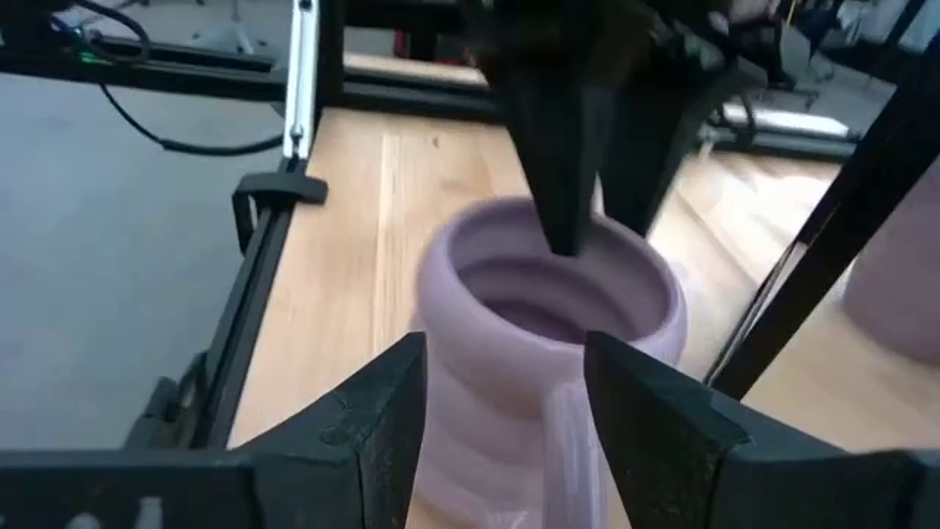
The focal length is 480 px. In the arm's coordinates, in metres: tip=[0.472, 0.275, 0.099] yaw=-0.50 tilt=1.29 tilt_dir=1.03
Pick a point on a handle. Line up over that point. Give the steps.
Handle: pixel (576, 463)
Spot straight below the gripper: (500, 389)
Gap right in the image ≈ 0.017 m
Gap up in the image ≈ -0.016 m
Image right, in the arm's axes = (cos(yaw), sin(yaw)) = (cos(-0.50), sin(-0.50)) = (0.878, -0.479)
Image up, in the arm's axes = (-sin(yaw), cos(yaw)) = (0.479, 0.878)
Move = gap right × image right + gap up × image up = 0.017 × (0.878, -0.479) + (-0.016) × (0.479, 0.878) = (0.007, -0.022) m
New position = tip + move = (0.472, 0.275) + (0.007, -0.022) = (0.479, 0.253) m
Distance to move = √(0.007² + (-0.022)²) = 0.023 m
Lined up to begin with (within 0.02 m)? 0.023 ≥ 0.02, so no
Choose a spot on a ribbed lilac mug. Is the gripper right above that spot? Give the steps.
Ribbed lilac mug: pixel (514, 300)
Spot straight below the gripper: (500, 389)
Gap right in the image ≈ 0.014 m
Gap up in the image ≈ 0.066 m
Image right, in the arm's axes = (cos(yaw), sin(yaw)) = (cos(-0.50), sin(-0.50)) = (0.878, -0.479)
Image up, in the arm's axes = (-sin(yaw), cos(yaw)) = (0.479, 0.878)
Move = gap right × image right + gap up × image up = 0.014 × (0.878, -0.479) + 0.066 × (0.479, 0.878) = (0.044, 0.051) m
New position = tip + move = (0.472, 0.275) + (0.044, 0.051) = (0.516, 0.326) m
Distance to move = √(0.044² + 0.051²) = 0.067 m
Lined up (within 0.02 m)? 0.067 ≥ 0.02, so no
